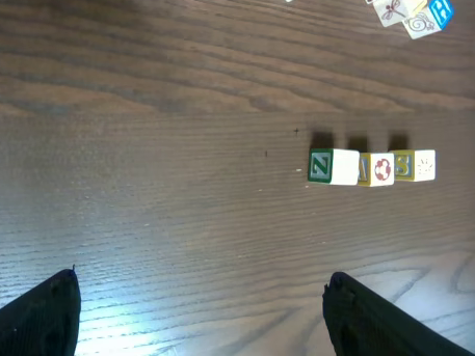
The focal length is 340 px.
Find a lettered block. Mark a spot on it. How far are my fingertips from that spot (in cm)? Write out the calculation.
Where the fingertips would meet: at (199, 288), depth: about 9.5 cm
Lettered block: at (377, 163), depth: about 30.3 cm
Ahead = object depth - fingertip depth = 30.3 - 9.5 = 20.8 cm
Right of the fingertips: about 15.9 cm
Down from the fingertips: about -3.9 cm
Straight-line distance = sqrt(ahead^2 + right^2 + down^2) = sqrt(20.8^2 + 15.9^2 + (-3.9)^2) = 26.5 cm
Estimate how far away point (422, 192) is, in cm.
37.6
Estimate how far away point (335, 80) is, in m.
0.320
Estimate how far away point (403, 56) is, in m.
0.357
